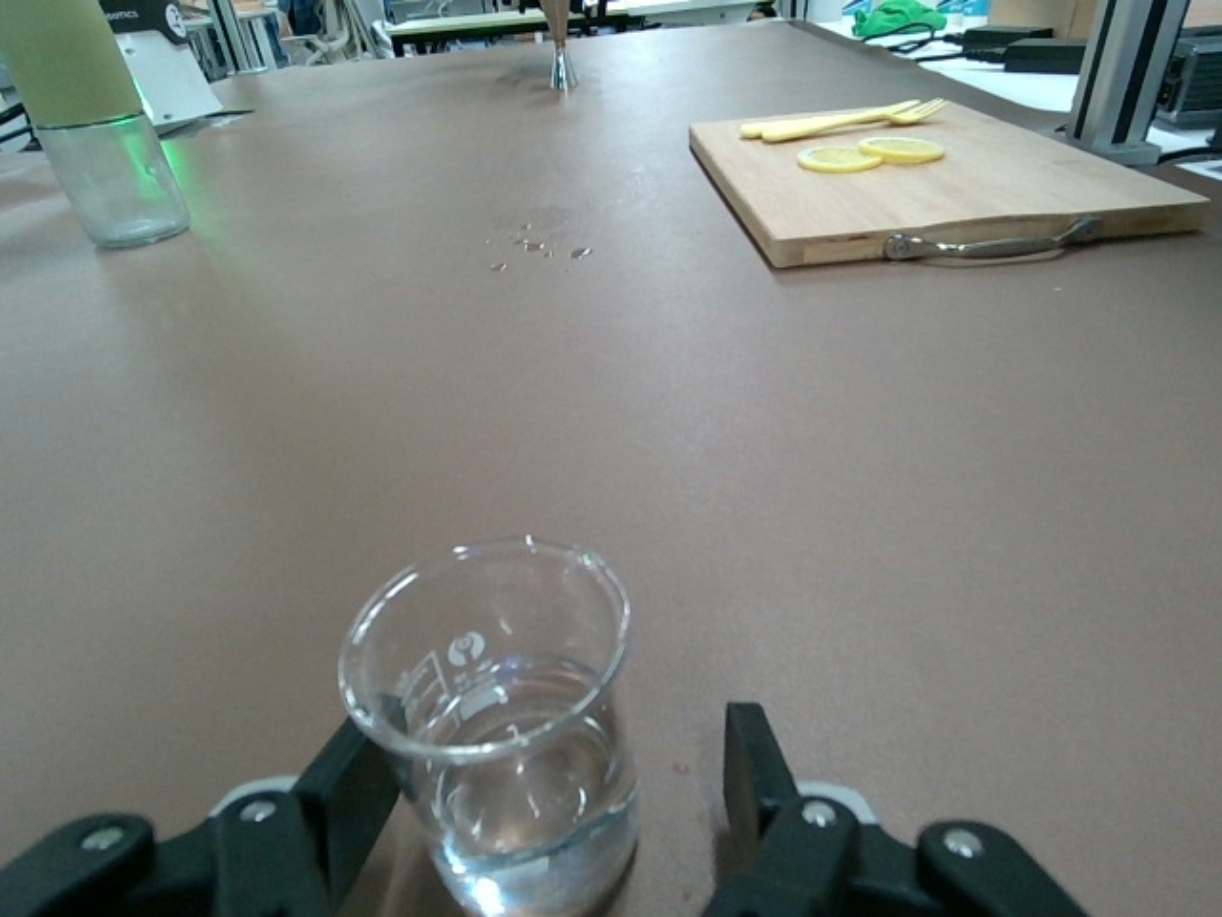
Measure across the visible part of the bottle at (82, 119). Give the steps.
Real size ≈ 7.0 cm
Opposite edges: (38, 139), (137, 95)
Size in the image = √((137 - 38)² + (139 - 95)²) = 108 px
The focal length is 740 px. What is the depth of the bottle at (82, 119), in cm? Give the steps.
Distance from the camera = focal length × real size / size in the image = 740 × 7.0 / 108 = 48.0 cm
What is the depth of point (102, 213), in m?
0.528
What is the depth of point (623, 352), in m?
0.333
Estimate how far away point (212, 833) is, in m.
0.109
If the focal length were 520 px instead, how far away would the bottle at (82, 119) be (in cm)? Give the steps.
Distance from the camera = focal length × real size / size in the image = 520 × 7.0 / 108 = 33.7 cm
